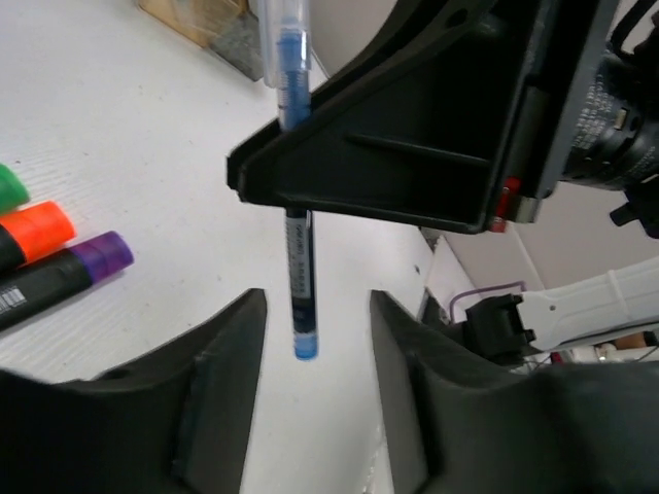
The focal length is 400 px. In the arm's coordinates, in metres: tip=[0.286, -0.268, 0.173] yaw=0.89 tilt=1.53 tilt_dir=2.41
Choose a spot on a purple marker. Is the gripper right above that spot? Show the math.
Purple marker: at (44, 283)
Going straight down, the gripper lands at: (112, 388)
Offset right in the image ≈ -0.057 m
Offset up in the image ≈ 0.040 m
Image right, in the arm's axes = (cos(yaw), sin(yaw)) = (cos(0.89), sin(0.89)) = (0.629, 0.777)
Image up, in the arm's axes = (-sin(yaw), cos(yaw)) = (-0.777, 0.629)
Move = offset right × image right + offset up × image up = -0.057 × (0.629, 0.777) + 0.040 × (-0.777, 0.629) = (-0.067, -0.019) m
Goal = tip + move = (0.286, -0.268) + (-0.067, -0.019) = (0.219, -0.287) m
Distance to move = √((-0.067)² + (-0.019)²) = 0.070 m
Lined up (within 0.02 m)? 0.070 ≥ 0.02, so no
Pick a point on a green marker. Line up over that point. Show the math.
Green marker: at (14, 195)
Going straight down, the gripper lands at: (112, 388)
Offset right in the image ≈ -0.089 m
Offset up in the image ≈ 0.083 m
Image right, in the arm's axes = (cos(yaw), sin(yaw)) = (cos(0.89), sin(0.89)) = (0.629, 0.777)
Image up, in the arm's axes = (-sin(yaw), cos(yaw)) = (-0.777, 0.629)
Move = offset right × image right + offset up × image up = -0.089 × (0.629, 0.777) + 0.083 × (-0.777, 0.629) = (-0.120, -0.017) m
Goal = tip + move = (0.286, -0.268) + (-0.120, -0.017) = (0.166, -0.285) m
Distance to move = √((-0.120)² + (-0.017)²) = 0.121 m
Lined up before moving (within 0.02 m)? 0.121 ≥ 0.02, so no
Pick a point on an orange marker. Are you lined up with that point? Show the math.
Orange marker: at (33, 232)
Going straight down, the gripper lands at: (112, 388)
Offset right in the image ≈ -0.073 m
Offset up in the image ≈ 0.065 m
Image right, in the arm's axes = (cos(yaw), sin(yaw)) = (cos(0.89), sin(0.89)) = (0.629, 0.777)
Image up, in the arm's axes = (-sin(yaw), cos(yaw)) = (-0.777, 0.629)
Move = offset right × image right + offset up × image up = -0.073 × (0.629, 0.777) + 0.065 × (-0.777, 0.629) = (-0.096, -0.016) m
Goal = tip + move = (0.286, -0.268) + (-0.096, -0.016) = (0.190, -0.284) m
Distance to move = √((-0.096)² + (-0.016)²) = 0.097 m
Lined up (within 0.02 m)? 0.097 ≥ 0.02, so no
